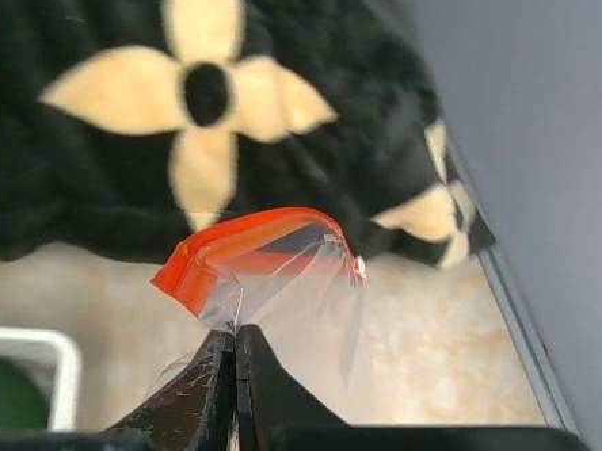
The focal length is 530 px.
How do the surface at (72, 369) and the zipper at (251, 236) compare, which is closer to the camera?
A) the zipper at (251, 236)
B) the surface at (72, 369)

A) the zipper at (251, 236)

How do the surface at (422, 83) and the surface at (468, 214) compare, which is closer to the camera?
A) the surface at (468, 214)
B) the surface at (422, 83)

B) the surface at (422, 83)

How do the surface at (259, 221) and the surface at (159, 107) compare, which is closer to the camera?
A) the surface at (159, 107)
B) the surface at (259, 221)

B) the surface at (259, 221)

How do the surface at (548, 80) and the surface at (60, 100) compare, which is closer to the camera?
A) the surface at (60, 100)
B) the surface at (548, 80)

A) the surface at (60, 100)

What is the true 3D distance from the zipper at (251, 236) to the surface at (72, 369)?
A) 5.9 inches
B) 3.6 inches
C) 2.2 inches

A) 5.9 inches

